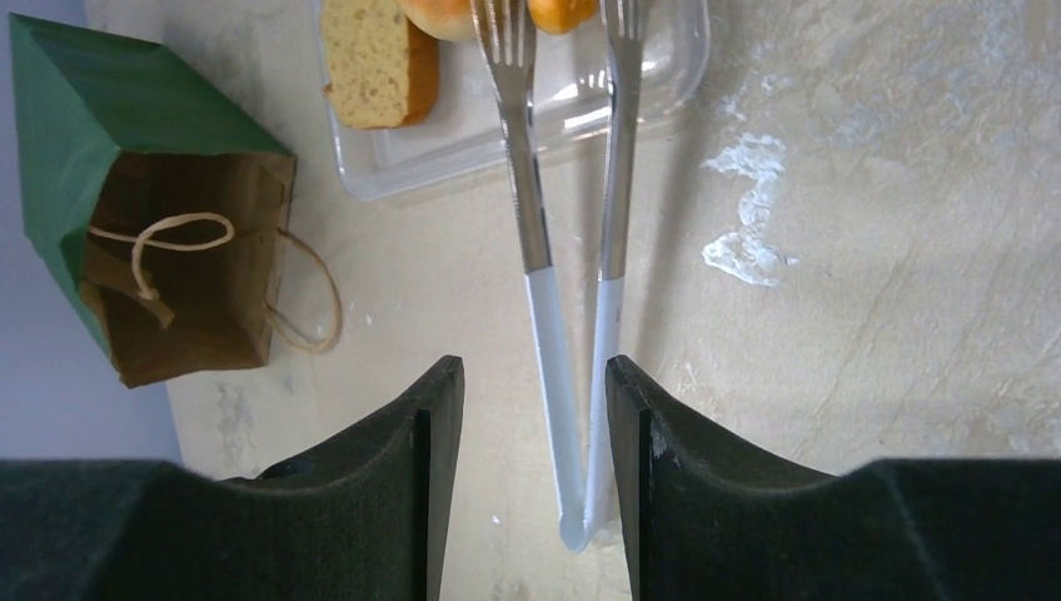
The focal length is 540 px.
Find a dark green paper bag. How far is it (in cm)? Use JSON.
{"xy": [145, 150], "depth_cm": 33.9}
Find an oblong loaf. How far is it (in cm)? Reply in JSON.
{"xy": [380, 55], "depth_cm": 29.7}
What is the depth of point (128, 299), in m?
0.398
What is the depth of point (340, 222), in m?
0.392
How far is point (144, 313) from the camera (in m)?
0.420
